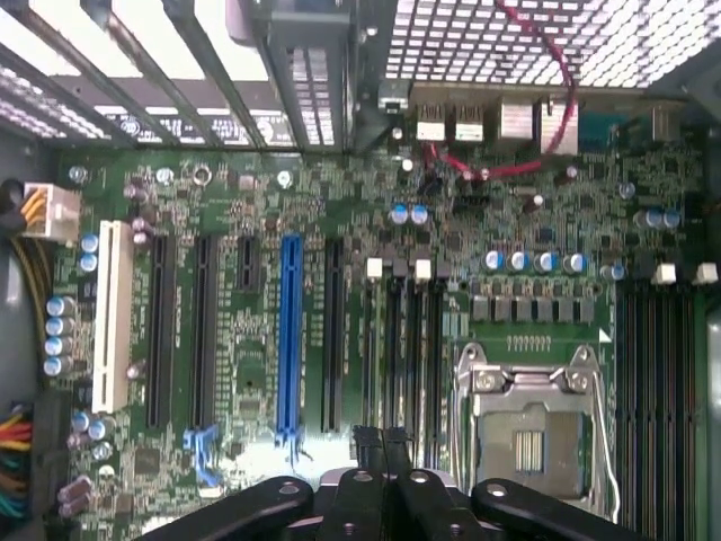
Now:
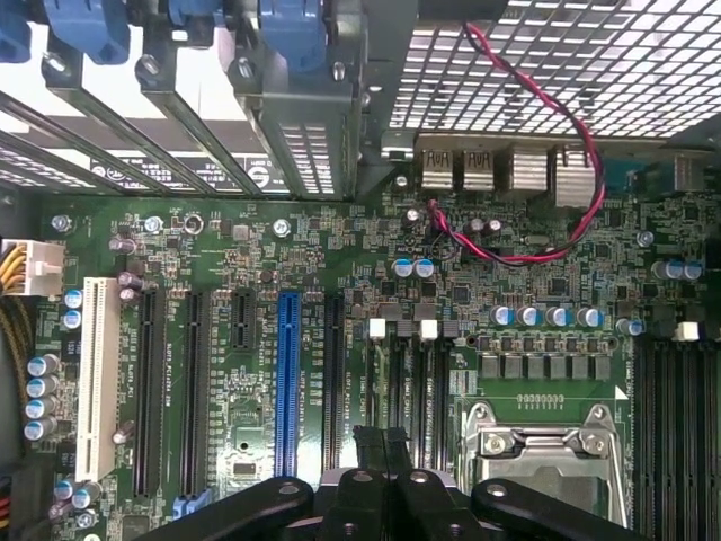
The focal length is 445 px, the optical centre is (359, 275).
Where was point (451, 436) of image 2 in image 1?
[444, 375]
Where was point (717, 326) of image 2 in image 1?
[693, 269]
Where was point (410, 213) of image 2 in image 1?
[406, 163]
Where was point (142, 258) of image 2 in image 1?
[154, 207]
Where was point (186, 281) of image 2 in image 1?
[195, 228]
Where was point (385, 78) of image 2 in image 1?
[380, 16]
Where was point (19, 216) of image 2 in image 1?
[38, 168]
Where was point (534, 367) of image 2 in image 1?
[522, 311]
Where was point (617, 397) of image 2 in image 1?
[601, 339]
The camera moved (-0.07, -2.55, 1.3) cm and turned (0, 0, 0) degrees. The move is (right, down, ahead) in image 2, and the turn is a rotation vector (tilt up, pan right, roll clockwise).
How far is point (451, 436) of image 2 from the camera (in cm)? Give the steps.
Match in image 1: (444, 375)
Lens distortion: small
Corrected for the turn = (444, 375) rotated by (0, 0, 0) degrees = (444, 375)
Disparity in y = 375 - 436 = -61 px
Pixels from centre = 375 - 275 = 100 px
Depth = (focal length * move down - pixels from centre * move ahead) / disparity = (445 * (-2.55) - 100 * 1.3) / (-61) = (-1134.75 - 130) / (-61) = -1264.75 / (-61) = 20.7 cm
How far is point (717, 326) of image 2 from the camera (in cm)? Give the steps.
Match in image 1: (693, 269)
Lens distortion: small
Corrected for the turn = (693, 269) rotated by (0, 0, 0) degrees = (693, 269)
Disparity in y = 269 - 326 = -57 px
Pixels from centre = 269 - 275 = -6 px
Depth = (focal length * move down - pixels from centre * move ahead) / disparity = (445 * (-2.55) - (-6) * 1.3) / (-57) = (-1134.75 - (-7.8)) / (-57) = -1126.95 / (-57) = 19.8 cm
